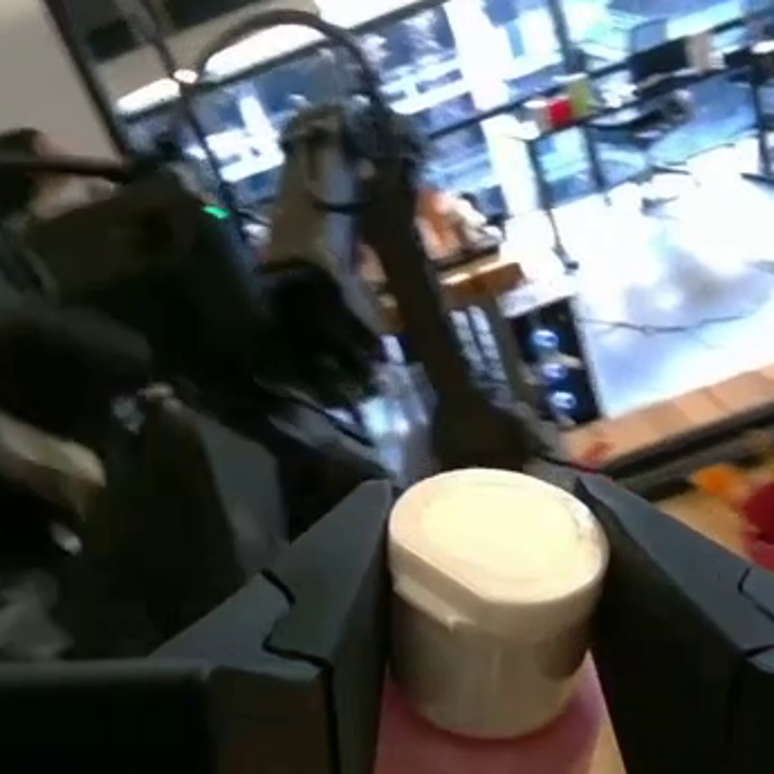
Estimate the distance between the camera and the white cap.
=> 88 mm
the white cap how wide
=> 25 mm
